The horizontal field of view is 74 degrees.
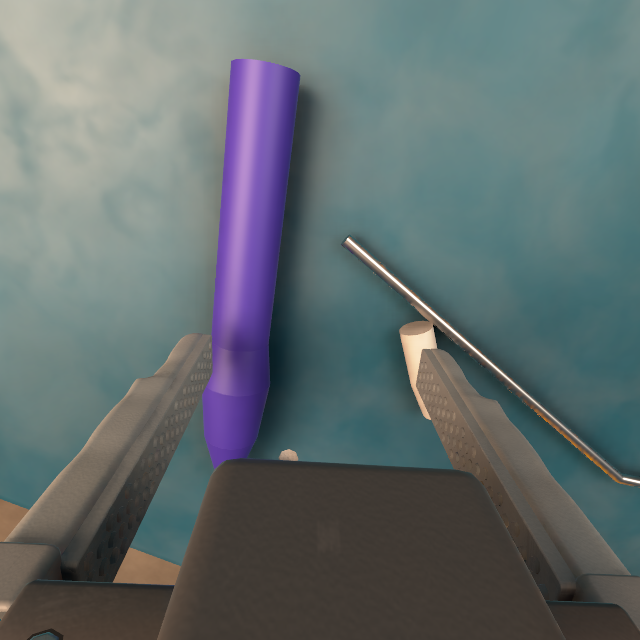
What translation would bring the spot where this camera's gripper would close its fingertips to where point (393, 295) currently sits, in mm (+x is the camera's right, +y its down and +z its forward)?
(37, -28, 37)

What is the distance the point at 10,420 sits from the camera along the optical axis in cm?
22.5

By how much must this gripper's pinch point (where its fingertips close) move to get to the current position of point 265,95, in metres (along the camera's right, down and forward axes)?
(-0.018, -0.096, -0.017)

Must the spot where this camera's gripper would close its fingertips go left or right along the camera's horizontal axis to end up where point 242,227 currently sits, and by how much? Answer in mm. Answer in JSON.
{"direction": "left", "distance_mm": 29}

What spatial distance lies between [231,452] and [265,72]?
15.9 centimetres

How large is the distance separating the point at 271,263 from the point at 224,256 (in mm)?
19

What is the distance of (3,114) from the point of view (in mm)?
175

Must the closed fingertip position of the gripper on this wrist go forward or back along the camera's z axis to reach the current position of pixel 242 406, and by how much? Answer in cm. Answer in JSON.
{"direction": "forward", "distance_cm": 2.2}

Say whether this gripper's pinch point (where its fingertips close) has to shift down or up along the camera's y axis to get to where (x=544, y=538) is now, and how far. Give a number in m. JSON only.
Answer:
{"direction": "down", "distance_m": 0.026}

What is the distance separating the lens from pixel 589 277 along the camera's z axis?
0.203m

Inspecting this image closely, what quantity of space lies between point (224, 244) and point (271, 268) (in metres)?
0.021

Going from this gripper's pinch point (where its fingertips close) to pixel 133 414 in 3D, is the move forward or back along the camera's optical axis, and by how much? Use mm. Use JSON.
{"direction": "back", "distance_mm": 60}

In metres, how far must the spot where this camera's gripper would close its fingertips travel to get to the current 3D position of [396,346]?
0.061

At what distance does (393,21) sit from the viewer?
166mm

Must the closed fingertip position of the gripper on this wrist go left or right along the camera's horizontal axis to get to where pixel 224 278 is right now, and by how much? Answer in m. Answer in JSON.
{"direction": "left", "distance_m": 0.038}

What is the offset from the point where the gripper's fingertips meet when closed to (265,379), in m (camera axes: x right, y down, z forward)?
(-0.024, 0.011, 0.027)

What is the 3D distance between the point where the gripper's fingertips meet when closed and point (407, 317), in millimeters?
63

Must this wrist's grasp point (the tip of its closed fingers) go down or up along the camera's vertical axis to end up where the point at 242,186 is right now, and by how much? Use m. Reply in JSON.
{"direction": "up", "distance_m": 0.066}

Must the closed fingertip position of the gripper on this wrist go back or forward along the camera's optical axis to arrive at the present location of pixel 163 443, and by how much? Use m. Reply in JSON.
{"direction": "back", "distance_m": 0.059}

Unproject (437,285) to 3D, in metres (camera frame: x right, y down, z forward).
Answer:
(0.056, -0.016, 0.204)
